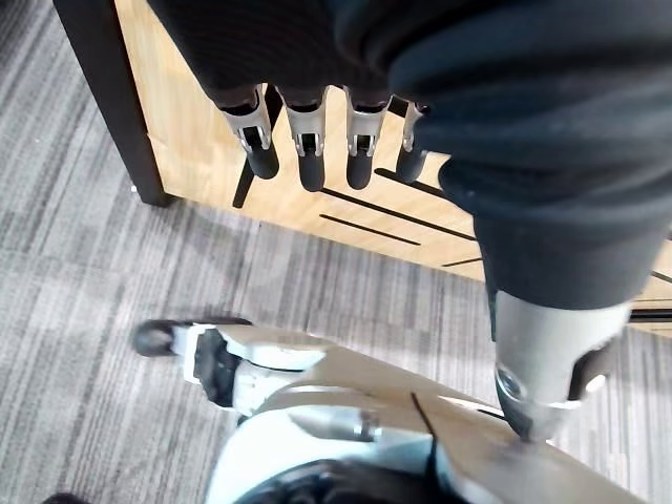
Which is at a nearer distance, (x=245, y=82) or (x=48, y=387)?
(x=245, y=82)

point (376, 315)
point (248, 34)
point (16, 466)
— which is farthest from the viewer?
point (376, 315)

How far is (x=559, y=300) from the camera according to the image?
67 mm

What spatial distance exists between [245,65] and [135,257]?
0.61 m

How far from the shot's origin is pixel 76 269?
544 mm

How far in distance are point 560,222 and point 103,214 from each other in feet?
2.30

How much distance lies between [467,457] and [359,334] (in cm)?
65.4

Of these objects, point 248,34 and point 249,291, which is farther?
point 249,291

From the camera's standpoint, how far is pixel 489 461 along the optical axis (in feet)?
0.28

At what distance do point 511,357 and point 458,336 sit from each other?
803mm

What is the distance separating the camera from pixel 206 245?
0.63m

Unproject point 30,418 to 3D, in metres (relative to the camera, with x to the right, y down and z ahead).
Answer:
(-0.497, 0.250, 0.493)

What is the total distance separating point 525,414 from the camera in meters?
0.09

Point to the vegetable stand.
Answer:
(211, 159)

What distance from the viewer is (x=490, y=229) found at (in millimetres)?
66

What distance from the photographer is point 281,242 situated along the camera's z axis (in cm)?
69.1

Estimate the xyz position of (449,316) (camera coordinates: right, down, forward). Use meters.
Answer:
(0.276, 0.145, 0.825)

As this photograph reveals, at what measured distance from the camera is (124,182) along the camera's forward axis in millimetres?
587
